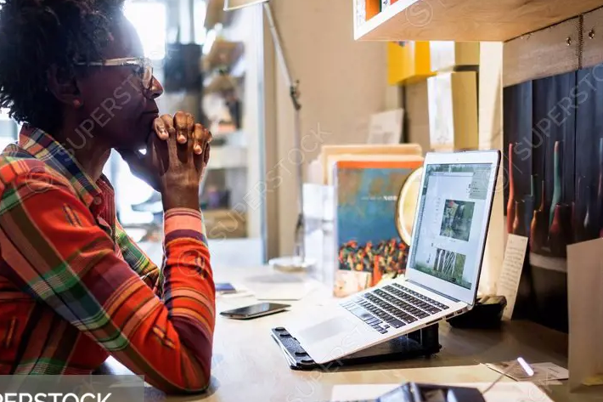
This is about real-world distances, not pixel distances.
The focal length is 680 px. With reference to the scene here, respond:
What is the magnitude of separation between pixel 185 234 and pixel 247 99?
2053mm

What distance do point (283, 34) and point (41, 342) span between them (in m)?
1.95

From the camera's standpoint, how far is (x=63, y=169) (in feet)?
3.64

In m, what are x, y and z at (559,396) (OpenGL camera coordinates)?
(0.37, -0.28, -0.96)

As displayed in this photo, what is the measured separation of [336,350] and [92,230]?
453 millimetres

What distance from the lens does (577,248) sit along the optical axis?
1001 mm

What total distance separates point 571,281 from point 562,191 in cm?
44

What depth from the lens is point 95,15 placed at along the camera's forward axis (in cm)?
114

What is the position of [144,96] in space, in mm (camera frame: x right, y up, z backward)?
(-273, 182, -1216)

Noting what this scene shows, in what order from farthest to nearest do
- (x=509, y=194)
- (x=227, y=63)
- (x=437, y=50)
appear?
(x=227, y=63), (x=437, y=50), (x=509, y=194)

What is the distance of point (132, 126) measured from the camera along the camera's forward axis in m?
1.21

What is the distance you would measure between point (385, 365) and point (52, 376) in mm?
528

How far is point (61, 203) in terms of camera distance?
989 mm

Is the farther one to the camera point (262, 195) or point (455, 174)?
point (262, 195)

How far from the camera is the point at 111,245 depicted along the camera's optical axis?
3.31ft

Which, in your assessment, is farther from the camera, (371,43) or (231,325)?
(371,43)

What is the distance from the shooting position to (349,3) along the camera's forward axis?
2756mm

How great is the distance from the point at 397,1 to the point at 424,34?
0.15m

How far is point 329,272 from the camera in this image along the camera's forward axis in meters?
1.98

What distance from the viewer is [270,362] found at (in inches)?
47.4

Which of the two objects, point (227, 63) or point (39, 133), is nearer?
point (39, 133)

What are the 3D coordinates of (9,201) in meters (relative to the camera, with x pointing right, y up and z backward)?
(-0.41, 0.00, -0.97)

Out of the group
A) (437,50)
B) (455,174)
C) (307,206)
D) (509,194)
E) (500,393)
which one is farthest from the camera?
(307,206)
